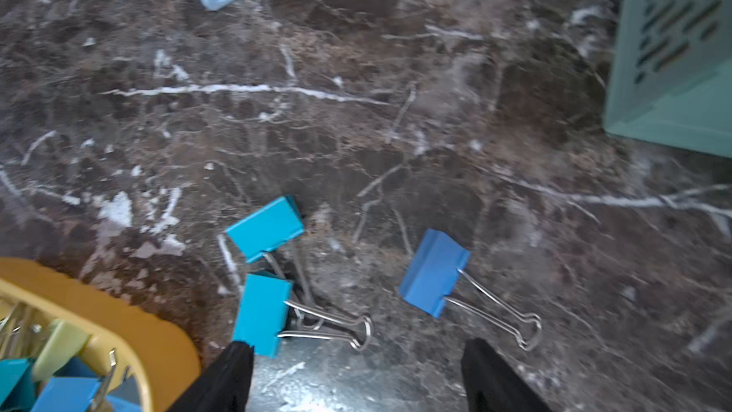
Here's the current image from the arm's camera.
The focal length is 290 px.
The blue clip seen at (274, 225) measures three centimetres across.
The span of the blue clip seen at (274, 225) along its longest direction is five centimetres.
